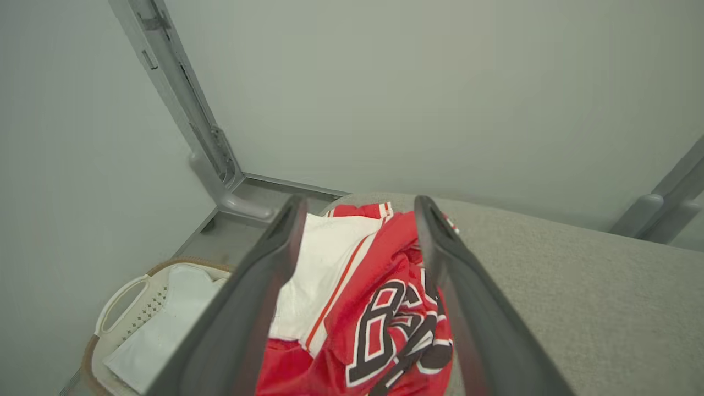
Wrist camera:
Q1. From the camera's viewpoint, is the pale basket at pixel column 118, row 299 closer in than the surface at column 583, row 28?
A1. No

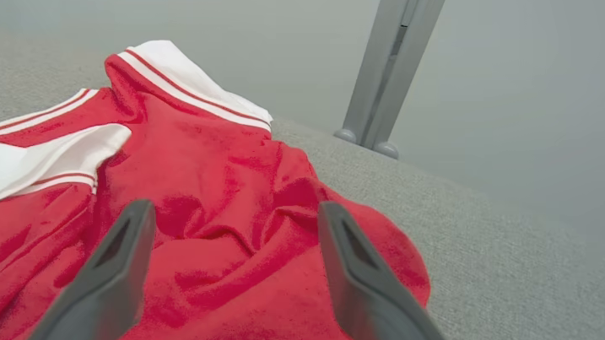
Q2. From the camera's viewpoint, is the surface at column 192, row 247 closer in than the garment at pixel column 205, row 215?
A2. Yes

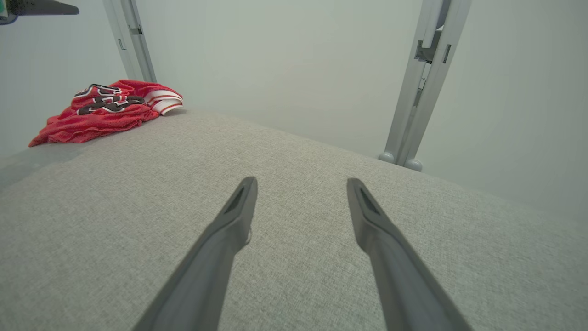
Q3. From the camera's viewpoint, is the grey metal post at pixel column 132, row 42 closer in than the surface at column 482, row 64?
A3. No

